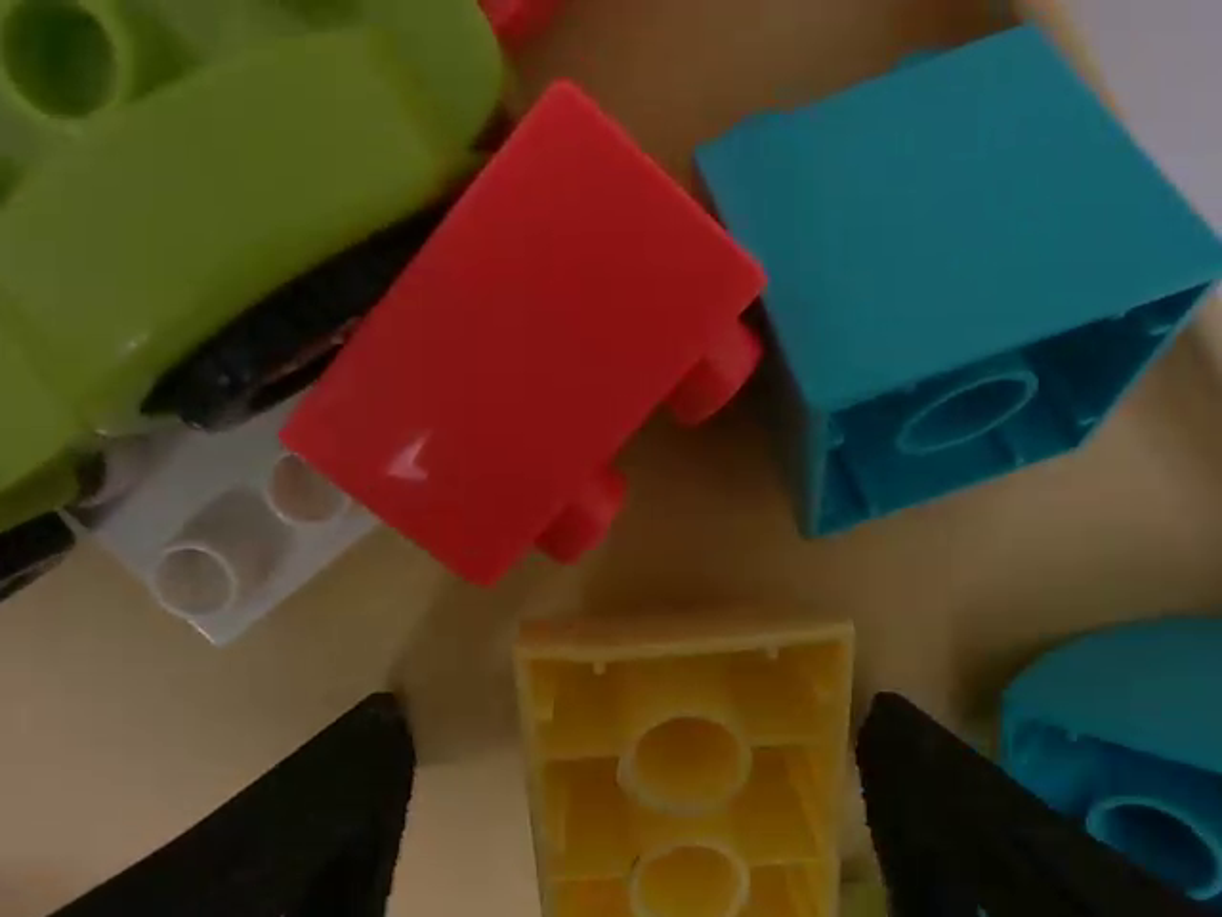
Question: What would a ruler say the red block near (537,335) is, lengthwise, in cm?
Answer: 3.2 cm.

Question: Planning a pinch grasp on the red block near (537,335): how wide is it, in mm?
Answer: 19 mm.

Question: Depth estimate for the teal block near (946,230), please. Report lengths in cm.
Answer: 5.8 cm.

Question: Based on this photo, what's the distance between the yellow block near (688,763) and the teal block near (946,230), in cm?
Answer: 5.7 cm.

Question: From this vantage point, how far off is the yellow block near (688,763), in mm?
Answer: 79 mm.

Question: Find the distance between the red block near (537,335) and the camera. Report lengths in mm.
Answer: 52 mm.

